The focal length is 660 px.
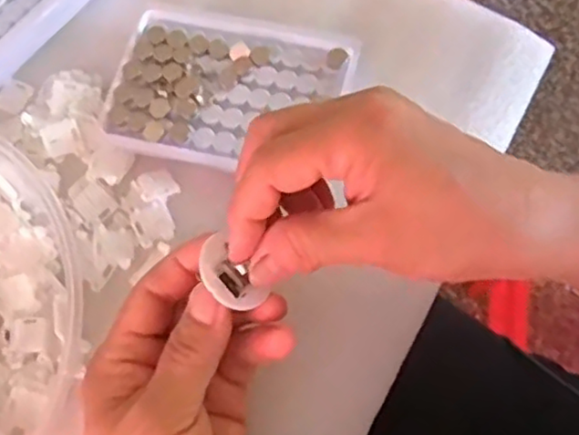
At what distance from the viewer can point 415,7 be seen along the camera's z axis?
390 mm

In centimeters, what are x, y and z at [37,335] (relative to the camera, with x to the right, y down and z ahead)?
(-11.8, 5.5, 30.2)

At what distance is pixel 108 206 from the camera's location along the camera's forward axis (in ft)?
1.129

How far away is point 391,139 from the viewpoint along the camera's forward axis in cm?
22.7

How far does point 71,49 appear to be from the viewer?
38.8 centimetres

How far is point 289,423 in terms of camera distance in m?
0.318

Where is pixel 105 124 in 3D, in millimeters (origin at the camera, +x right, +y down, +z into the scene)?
(-100, -51, 352)

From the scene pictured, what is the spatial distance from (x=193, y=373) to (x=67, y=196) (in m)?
0.144

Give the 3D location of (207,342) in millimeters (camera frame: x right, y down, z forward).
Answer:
(-32, 48, 255)

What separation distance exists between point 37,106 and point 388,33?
0.670ft

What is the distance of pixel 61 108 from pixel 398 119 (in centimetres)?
21.3

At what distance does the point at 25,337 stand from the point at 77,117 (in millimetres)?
126

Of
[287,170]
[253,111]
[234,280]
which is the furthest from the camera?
[253,111]

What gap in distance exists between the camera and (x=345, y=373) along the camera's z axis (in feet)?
1.069

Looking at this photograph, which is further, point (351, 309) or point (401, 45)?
point (401, 45)

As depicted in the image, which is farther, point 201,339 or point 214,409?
point 214,409

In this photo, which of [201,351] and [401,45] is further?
[401,45]

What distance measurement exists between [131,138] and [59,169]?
0.044 meters

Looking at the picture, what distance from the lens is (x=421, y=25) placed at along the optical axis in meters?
0.386

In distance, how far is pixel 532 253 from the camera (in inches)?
9.46

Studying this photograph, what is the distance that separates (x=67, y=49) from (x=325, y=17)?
155mm

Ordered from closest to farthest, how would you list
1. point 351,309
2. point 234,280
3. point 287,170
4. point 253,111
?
point 287,170 < point 234,280 < point 351,309 < point 253,111

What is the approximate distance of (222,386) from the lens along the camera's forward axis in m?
0.284
